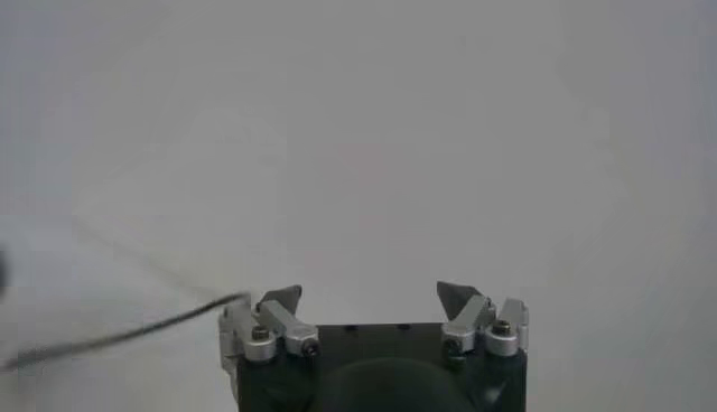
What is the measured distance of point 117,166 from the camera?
412 mm

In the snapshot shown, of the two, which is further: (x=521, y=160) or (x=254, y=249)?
(x=254, y=249)

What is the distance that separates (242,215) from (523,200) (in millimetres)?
299

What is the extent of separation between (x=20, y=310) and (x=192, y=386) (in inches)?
8.21

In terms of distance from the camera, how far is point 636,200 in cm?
36.3

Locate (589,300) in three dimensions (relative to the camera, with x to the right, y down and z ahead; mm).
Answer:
(240, 95, 389)

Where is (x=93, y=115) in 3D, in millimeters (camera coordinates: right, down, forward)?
(-294, -103, 403)

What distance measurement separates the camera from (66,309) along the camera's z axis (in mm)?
411

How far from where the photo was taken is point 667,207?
0.361m

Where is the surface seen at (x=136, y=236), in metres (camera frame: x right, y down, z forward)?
(-0.261, 0.030, 0.426)

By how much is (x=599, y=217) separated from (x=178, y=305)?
1.545 feet

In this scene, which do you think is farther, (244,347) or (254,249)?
(254,249)

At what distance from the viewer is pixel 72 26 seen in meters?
0.390

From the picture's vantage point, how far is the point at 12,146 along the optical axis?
40.2 cm

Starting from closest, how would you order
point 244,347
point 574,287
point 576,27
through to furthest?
point 244,347 < point 576,27 < point 574,287

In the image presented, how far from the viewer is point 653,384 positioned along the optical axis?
15.75 inches

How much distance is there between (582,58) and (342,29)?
0.736 feet

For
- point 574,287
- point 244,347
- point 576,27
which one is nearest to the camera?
point 244,347

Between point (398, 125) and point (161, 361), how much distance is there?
14.21 inches

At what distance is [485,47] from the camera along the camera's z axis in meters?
0.346

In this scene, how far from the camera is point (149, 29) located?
1.242ft

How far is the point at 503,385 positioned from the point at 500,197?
0.269 metres

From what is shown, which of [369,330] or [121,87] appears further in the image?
[121,87]
